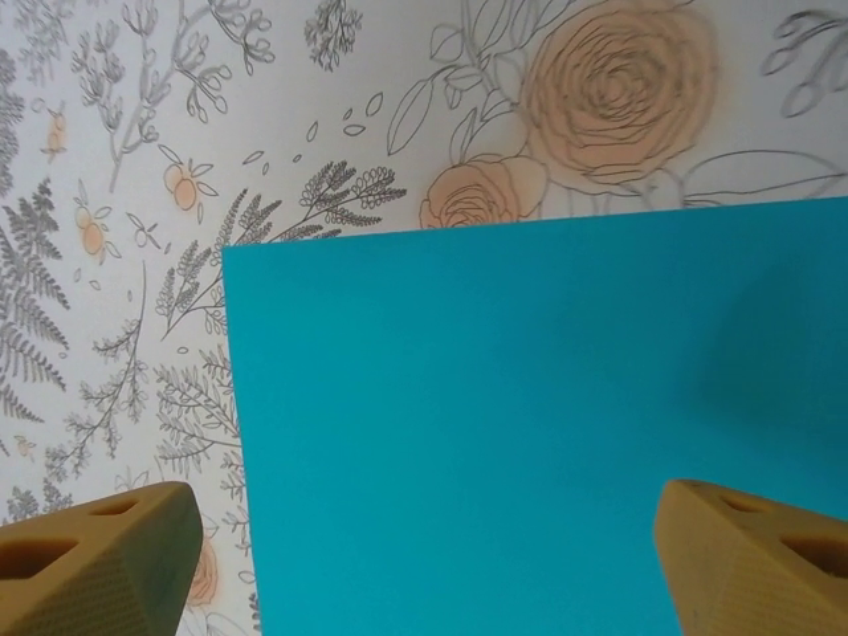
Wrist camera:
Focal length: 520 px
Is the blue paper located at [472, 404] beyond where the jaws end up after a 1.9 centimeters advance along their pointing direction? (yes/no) Yes
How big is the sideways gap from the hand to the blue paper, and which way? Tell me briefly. 1.1 centimeters right to line up with the blue paper.
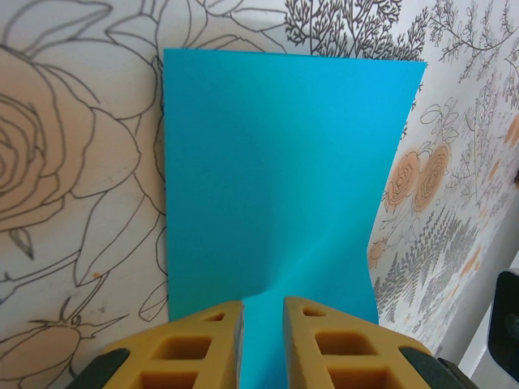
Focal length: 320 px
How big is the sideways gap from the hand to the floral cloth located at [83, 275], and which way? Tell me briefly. 3.3 centimeters left to line up with the floral cloth.
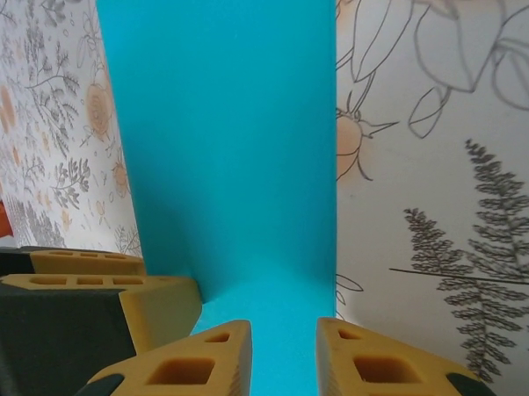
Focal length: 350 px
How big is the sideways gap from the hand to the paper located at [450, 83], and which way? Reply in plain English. 3.2 centimeters right to line up with the paper located at [450, 83].
